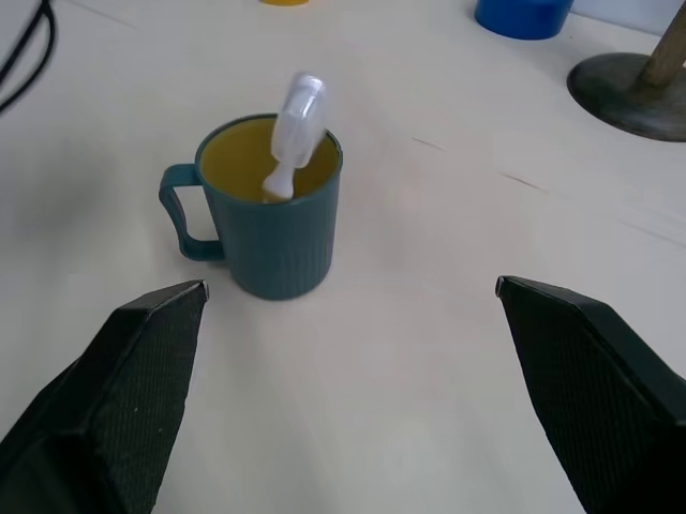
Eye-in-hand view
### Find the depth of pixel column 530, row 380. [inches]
3.5 inches

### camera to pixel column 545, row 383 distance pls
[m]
0.082 metres

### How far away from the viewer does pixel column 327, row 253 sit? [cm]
26.6 centimetres

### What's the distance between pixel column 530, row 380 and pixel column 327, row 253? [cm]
18.6 centimetres

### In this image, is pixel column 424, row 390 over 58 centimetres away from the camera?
No

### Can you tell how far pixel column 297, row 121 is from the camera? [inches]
7.9 inches

